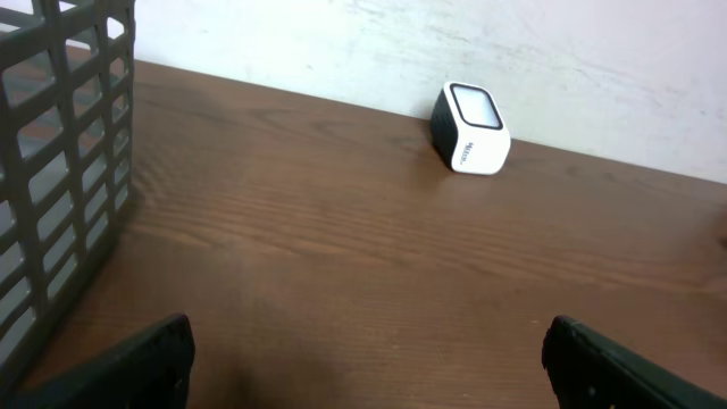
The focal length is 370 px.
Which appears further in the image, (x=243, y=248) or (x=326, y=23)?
(x=326, y=23)

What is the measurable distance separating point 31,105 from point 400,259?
0.918ft

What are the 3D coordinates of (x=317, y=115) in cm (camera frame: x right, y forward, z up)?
(-7.1, 53.3, 13.1)

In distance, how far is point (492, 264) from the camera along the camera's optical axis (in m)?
0.38

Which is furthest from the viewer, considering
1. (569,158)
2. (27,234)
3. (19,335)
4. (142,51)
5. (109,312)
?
(569,158)

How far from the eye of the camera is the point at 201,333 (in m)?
0.24

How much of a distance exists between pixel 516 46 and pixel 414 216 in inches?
13.95

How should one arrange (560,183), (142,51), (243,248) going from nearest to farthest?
(243,248), (142,51), (560,183)

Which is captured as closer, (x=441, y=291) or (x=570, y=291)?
(x=441, y=291)

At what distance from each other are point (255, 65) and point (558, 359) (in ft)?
1.83

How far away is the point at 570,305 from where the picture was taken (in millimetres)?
367

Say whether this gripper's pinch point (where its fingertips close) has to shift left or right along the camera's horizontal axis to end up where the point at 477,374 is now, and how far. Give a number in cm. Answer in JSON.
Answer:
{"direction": "right", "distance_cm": 8.5}

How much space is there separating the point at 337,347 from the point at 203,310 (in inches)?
3.84

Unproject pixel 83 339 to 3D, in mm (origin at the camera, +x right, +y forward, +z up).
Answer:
(-172, 222, -81)

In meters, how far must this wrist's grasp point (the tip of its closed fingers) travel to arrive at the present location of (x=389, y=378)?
0.18

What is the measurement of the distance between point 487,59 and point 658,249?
0.37 metres

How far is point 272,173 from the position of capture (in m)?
0.40

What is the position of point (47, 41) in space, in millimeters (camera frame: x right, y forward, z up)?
(-126, 144, 65)

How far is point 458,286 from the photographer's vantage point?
34.3cm

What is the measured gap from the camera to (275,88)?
0.57m

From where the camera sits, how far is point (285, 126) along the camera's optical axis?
0.49 meters

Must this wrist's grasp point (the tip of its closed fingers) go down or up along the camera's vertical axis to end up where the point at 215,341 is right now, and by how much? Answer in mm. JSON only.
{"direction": "down", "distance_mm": 56}

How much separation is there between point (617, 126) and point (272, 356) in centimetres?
73.1

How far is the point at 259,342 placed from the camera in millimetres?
250

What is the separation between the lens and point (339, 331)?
0.27 meters

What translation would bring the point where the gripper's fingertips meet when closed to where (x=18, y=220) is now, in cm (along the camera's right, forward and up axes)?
(-14.2, 5.4, 2.7)

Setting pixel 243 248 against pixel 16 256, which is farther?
pixel 243 248
